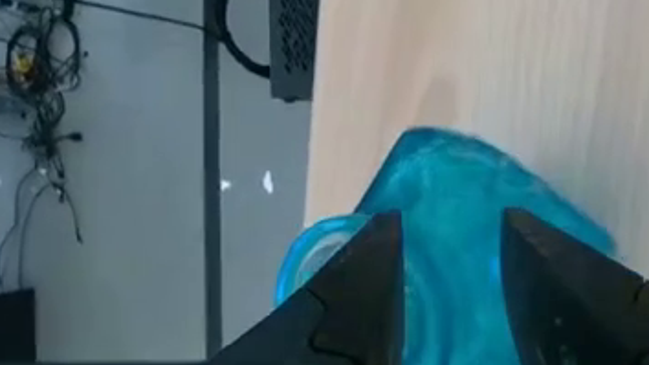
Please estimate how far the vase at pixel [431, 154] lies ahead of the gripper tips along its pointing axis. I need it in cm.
about 5.4 cm

